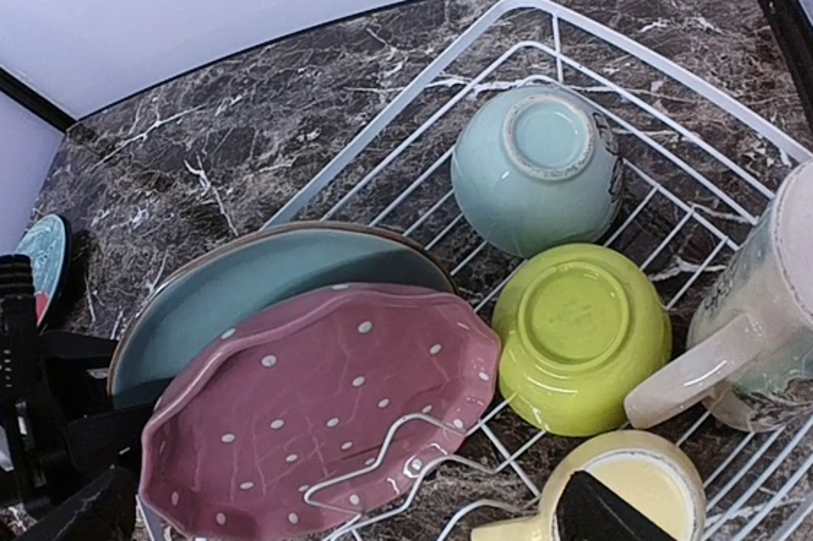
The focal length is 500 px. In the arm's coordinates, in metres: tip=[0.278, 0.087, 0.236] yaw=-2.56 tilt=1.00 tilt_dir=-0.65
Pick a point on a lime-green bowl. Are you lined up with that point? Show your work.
Lime-green bowl: pixel (580, 320)
Spot straight below the gripper: (520, 484)
Error right in the image ~ 0.051 m
Error up in the image ~ 0.078 m
Image right, in the arm's axes = (cos(yaw), sin(yaw)) = (cos(-2.56), sin(-2.56)) = (-0.836, -0.549)
Image up, in the arm's axes = (-sin(yaw), cos(yaw)) = (0.549, -0.836)
Move = error right * image right + error up * image up = 0.051 * (-0.836, -0.549) + 0.078 * (0.549, -0.836) = (0.000, -0.093) m
New position = tip + move = (0.278, 0.087) + (0.000, -0.093) = (0.278, -0.006) m
Length of the move = sqrt(0.000**2 + (-0.093)**2) = 0.093 m
Lined up (within 0.02 m)? 0.093 >= 0.02, so no
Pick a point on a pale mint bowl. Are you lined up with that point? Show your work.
Pale mint bowl: pixel (535, 167)
Spot straight below the gripper: (520, 484)
Error right in the image ~ 0.045 m
Error up in the image ~ 0.161 m
Image right, in the arm's axes = (cos(yaw), sin(yaw)) = (cos(-2.56), sin(-2.56)) = (-0.836, -0.549)
Image up, in the arm's axes = (-sin(yaw), cos(yaw)) = (0.549, -0.836)
Move = error right * image right + error up * image up = 0.045 * (-0.836, -0.549) + 0.161 * (0.549, -0.836) = (0.051, -0.159) m
New position = tip + move = (0.278, 0.087) + (0.051, -0.159) = (0.329, -0.072) m
Length of the move = sqrt(0.051**2 + (-0.159)**2) = 0.167 m
Lined up (within 0.02 m)? 0.167 >= 0.02, so no
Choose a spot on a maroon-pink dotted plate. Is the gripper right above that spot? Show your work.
Maroon-pink dotted plate: pixel (288, 405)
Spot straight below the gripper: (520, 484)
Error right in the image ~ -0.072 m
Error up in the image ~ 0.039 m
Image right, in the arm's axes = (cos(yaw), sin(yaw)) = (cos(-2.56), sin(-2.56)) = (-0.836, -0.549)
Image up, in the arm's axes = (-sin(yaw), cos(yaw)) = (0.549, -0.836)
Move = error right * image right + error up * image up = -0.072 * (-0.836, -0.549) + 0.039 * (0.549, -0.836) = (0.082, 0.007) m
New position = tip + move = (0.278, 0.087) + (0.082, 0.007) = (0.360, 0.094) m
Length of the move = sqrt(0.082**2 + 0.007**2) = 0.082 m
Lined up (within 0.02 m)? 0.082 >= 0.02, so no
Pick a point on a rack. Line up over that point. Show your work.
Rack: pixel (693, 204)
Spot straight below the gripper: (520, 484)
Error right in the image ~ 0.149 m
Error up in the image ~ 0.162 m
Image right, in the arm's axes = (cos(yaw), sin(yaw)) = (cos(-2.56), sin(-2.56)) = (-0.836, -0.549)
Image up, in the arm's axes = (-sin(yaw), cos(yaw)) = (0.549, -0.836)
Move = error right * image right + error up * image up = 0.149 * (-0.836, -0.549) + 0.162 * (0.549, -0.836) = (-0.036, -0.217) m
New position = tip + move = (0.278, 0.087) + (-0.036, -0.217) = (0.242, -0.130) m
Length of the move = sqrt((-0.036)**2 + (-0.217)**2) = 0.220 m
Lined up before moving (within 0.02 m)? 0.220 >= 0.02, so no
